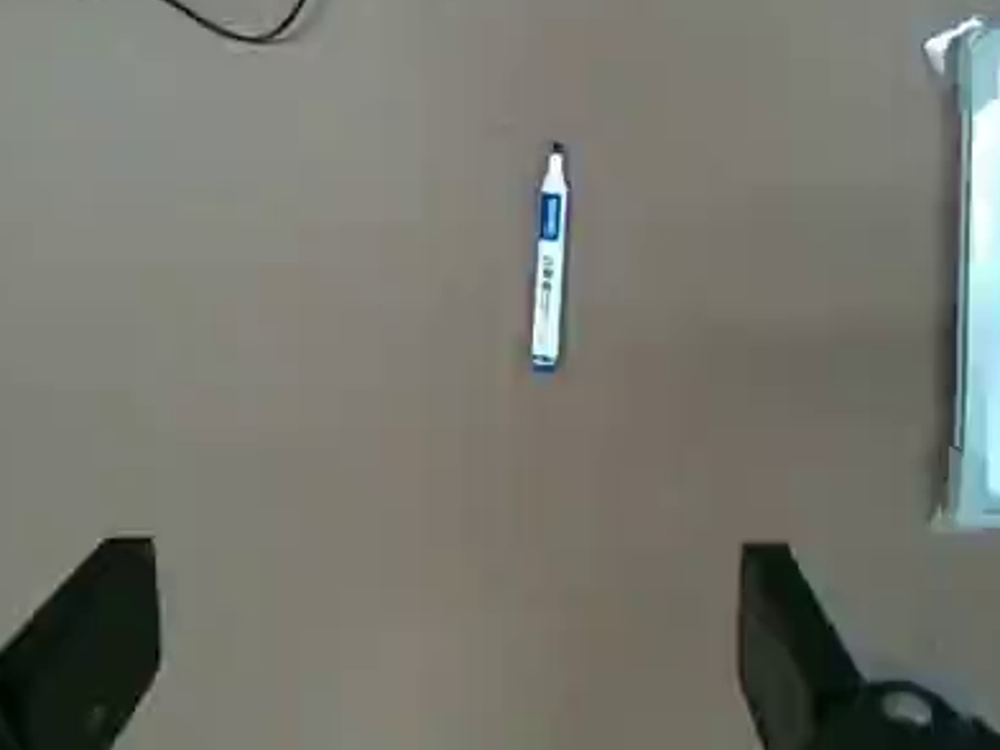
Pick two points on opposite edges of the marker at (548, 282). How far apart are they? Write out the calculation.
Real span ≈ 13.8 cm
Endpoints: (544, 371), (556, 144)
Span in the image = sqrt((556 - 544)^2 + (371 - 144)^2) = 227 px
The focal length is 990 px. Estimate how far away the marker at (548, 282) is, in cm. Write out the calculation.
Distance = focal length * real span / span in the image = 990 * 13.8 / 227 = 60.2 cm
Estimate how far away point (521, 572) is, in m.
0.619
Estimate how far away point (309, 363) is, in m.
0.614
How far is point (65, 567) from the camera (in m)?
0.632
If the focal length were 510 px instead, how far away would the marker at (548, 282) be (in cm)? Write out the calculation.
Distance = focal length * real span / span in the image = 510 * 13.8 / 227 = 31.0 cm
